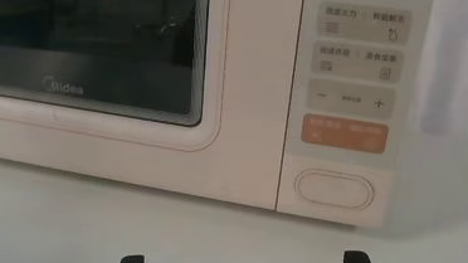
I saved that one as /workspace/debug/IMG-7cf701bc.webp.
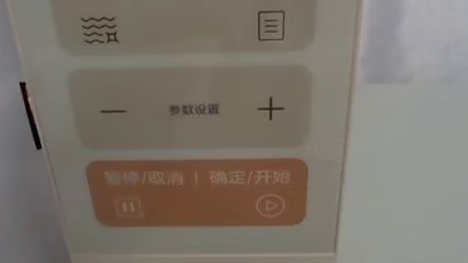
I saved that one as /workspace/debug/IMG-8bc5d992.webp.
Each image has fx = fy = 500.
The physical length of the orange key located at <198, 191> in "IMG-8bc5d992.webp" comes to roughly 5.9cm.
